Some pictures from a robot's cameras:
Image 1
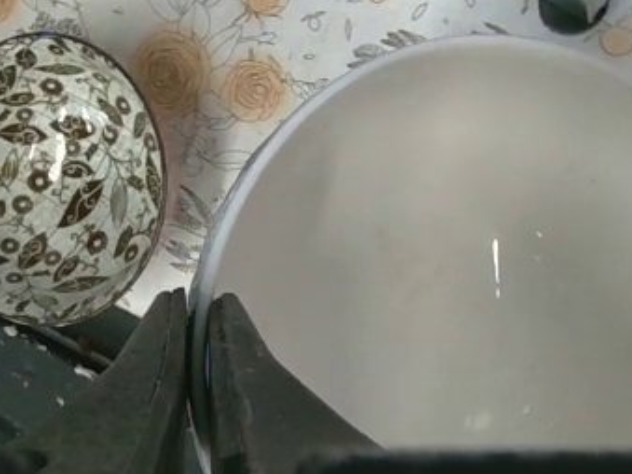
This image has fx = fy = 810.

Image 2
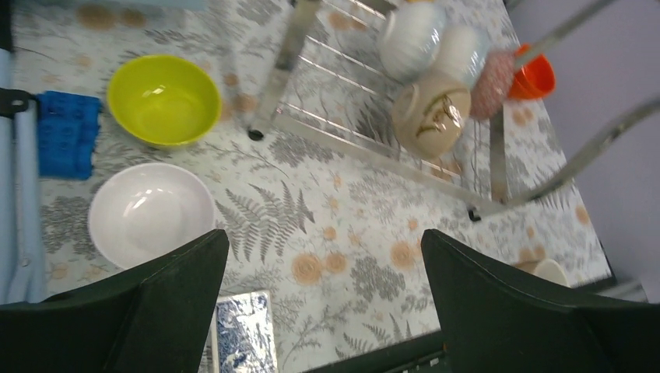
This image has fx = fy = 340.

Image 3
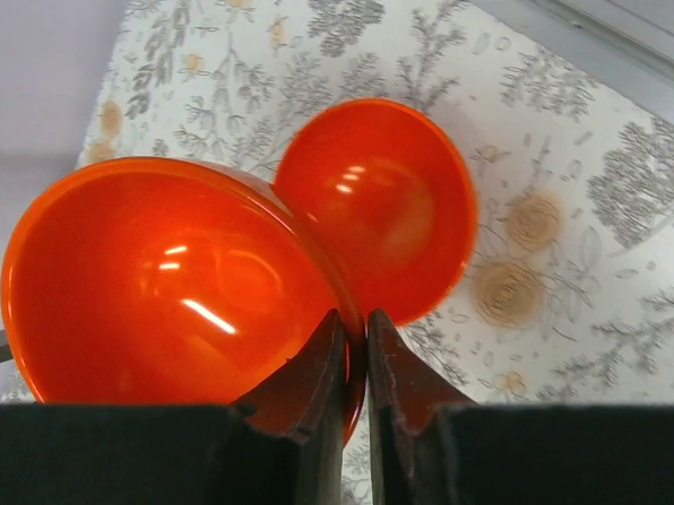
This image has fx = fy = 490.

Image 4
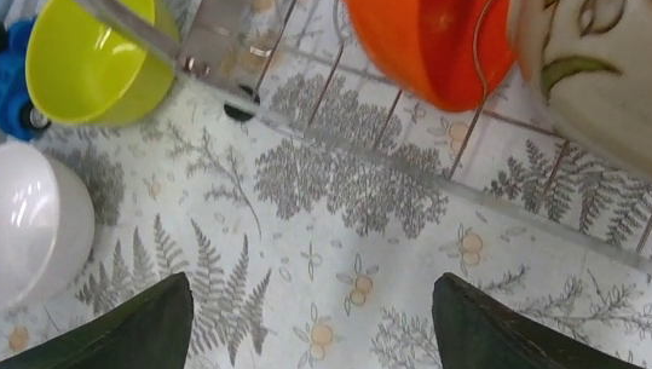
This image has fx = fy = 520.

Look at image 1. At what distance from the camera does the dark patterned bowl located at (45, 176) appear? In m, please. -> approx. 0.358 metres
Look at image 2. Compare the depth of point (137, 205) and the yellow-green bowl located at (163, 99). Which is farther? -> the yellow-green bowl located at (163, 99)
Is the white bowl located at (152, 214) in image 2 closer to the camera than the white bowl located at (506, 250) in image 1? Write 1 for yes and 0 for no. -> 0
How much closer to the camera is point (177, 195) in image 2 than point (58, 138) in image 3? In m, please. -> 0.068 metres
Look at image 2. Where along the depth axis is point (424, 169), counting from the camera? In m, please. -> approx. 0.552 metres
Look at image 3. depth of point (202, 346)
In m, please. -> approx. 0.179 metres
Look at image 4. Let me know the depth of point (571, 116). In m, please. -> approx. 0.166 metres
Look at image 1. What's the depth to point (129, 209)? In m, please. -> approx. 0.349 metres
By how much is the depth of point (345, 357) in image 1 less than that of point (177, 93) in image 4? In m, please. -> 0.194 metres
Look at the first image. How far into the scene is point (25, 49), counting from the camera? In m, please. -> approx. 0.312 metres
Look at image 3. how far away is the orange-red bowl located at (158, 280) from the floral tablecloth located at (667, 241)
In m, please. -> approx. 0.222 metres
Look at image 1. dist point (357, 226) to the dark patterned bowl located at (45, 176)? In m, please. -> approx. 0.231 metres
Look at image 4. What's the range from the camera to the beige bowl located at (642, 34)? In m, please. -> approx. 0.135 metres
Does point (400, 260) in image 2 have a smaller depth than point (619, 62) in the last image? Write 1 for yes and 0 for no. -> 0
